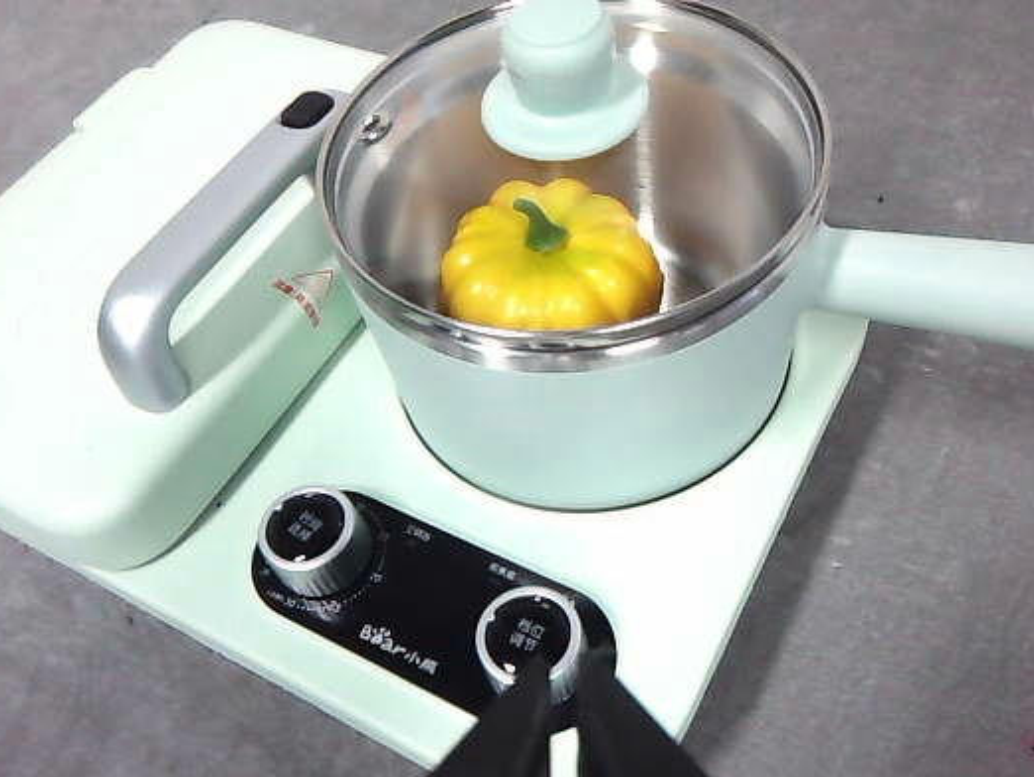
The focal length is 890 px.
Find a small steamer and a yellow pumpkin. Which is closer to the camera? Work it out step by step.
Small steamer: pixel (585, 405), depth ~ 25.8 cm
Yellow pumpkin: pixel (551, 258), depth ~ 30.8 cm
Depths: 25.8 < 30.8
Closer to the camera: small steamer
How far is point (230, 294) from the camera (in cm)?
32.9
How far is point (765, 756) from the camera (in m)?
0.32
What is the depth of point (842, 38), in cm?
52.2
